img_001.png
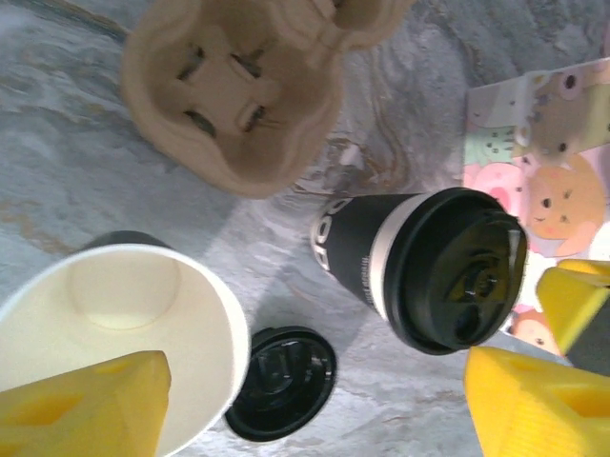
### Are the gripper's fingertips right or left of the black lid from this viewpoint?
left

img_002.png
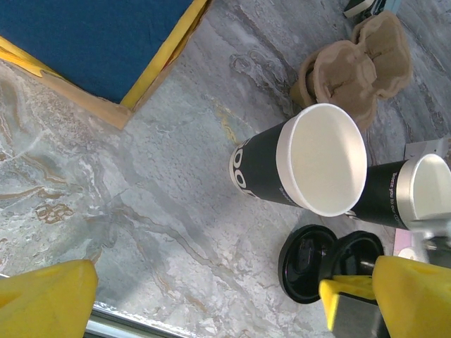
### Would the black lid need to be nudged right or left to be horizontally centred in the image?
left

